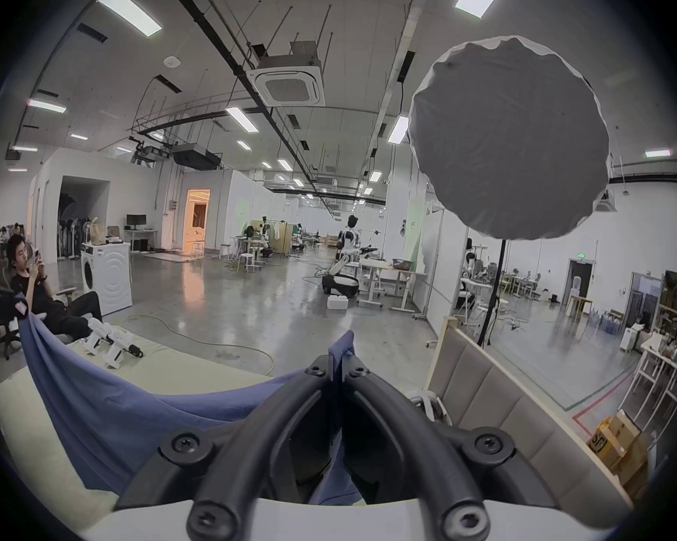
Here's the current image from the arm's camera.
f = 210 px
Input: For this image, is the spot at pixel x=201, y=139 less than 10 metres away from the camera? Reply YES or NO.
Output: YES
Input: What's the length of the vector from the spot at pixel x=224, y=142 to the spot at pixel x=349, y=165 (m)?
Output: 4.53 metres
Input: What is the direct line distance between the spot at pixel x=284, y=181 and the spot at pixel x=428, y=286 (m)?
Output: 6.23 metres
